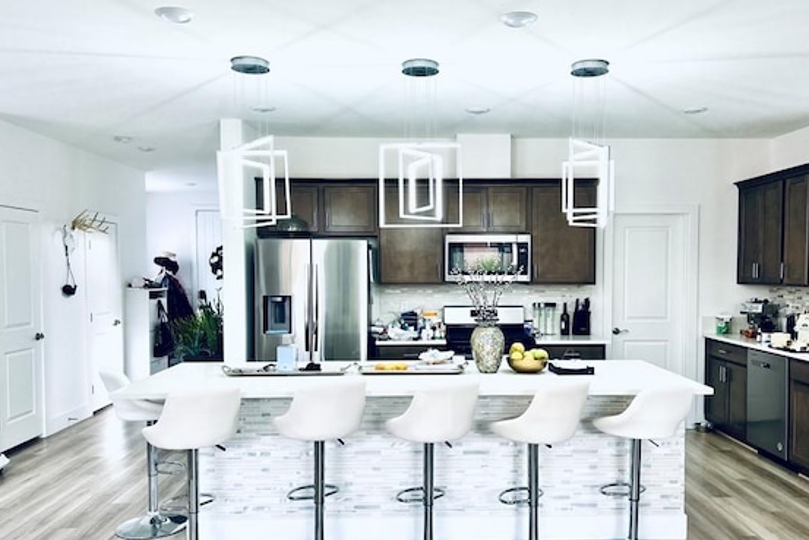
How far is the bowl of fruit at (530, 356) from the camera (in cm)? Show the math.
Edges: (507, 358), (548, 357)
True size ≈ 23.2 cm
Size in the image = √((548 − 507)² + (358 − 357)²) = 41 px
Focal length ≈ 660 px
Depth = focal length × true size ÷ size in the image = 660 × 23.2 ÷ 41 = 373.5 cm
